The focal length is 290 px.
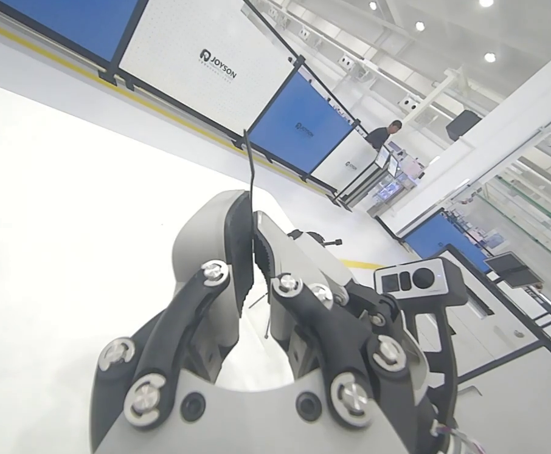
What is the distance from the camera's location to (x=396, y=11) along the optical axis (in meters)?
5.22

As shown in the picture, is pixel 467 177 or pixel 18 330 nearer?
pixel 18 330

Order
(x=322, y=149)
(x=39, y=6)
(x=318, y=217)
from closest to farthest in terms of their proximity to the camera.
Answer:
1. (x=39, y=6)
2. (x=318, y=217)
3. (x=322, y=149)

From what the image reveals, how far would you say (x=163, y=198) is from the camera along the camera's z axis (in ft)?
1.44

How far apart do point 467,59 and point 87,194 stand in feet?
21.41

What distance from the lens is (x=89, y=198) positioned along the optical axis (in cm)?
33.0

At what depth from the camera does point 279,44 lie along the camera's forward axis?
7.279ft

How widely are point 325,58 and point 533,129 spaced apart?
4394 mm

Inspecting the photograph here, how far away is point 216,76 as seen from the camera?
7.231 ft

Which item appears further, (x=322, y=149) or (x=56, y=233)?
(x=322, y=149)

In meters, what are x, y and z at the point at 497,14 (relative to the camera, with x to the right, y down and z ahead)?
(3.211, -3.106, 4.013)

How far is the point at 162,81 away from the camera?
2.06 metres

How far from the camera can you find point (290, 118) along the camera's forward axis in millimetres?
2832

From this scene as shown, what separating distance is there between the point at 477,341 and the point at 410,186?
11.492 ft

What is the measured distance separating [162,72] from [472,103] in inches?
195.16

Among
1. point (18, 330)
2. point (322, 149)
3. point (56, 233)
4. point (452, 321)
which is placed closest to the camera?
point (18, 330)

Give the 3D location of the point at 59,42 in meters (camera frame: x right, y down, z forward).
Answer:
(-1.453, -1.243, 1.644)

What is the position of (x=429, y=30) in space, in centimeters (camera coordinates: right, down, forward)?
(281.8, -365.6, 507.4)

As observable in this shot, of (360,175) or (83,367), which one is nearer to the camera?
(83,367)

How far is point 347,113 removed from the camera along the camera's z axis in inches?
119.64

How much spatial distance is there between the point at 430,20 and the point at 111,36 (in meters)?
5.55

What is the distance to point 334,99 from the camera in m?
2.82

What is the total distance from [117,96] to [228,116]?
1.01 metres
